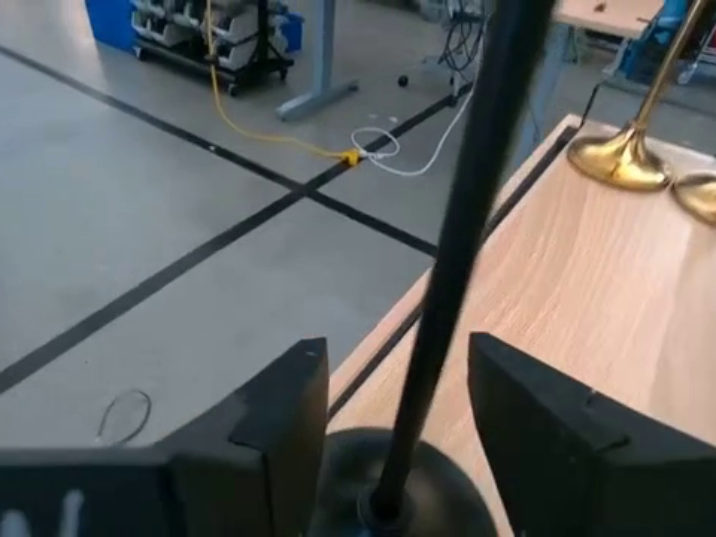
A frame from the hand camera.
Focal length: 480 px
Out of the black candle stick holder at (475, 224) and the point at (79, 42), which one is the farther away?
=> The point at (79, 42)
At what distance from the camera does the point at (281, 115) appear? Round it.
=> 2.6 m
Any idea how far the black candle stick holder at (475, 224) is from the point at (79, 42)? Round it.
=> 3.9 m
How long would a straight line from the point at (46, 512) to the point at (589, 97) be? Round it.
=> 3.6 m
between the point at (46, 512) and the point at (334, 161) which is further from camera
=> The point at (334, 161)
